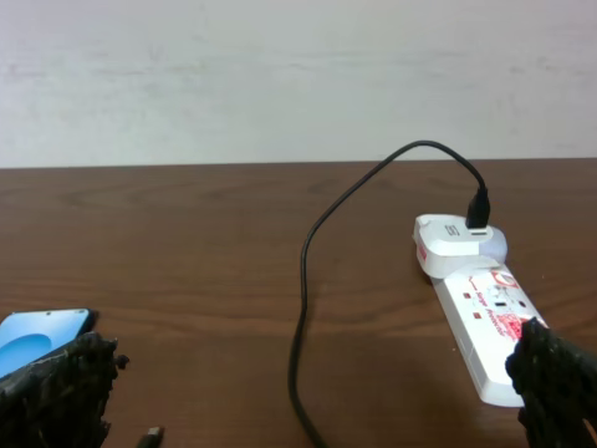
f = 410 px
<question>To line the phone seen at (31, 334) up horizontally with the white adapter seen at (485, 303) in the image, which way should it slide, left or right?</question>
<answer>right</answer>
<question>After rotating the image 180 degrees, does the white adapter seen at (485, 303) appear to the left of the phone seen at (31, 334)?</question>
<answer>yes</answer>
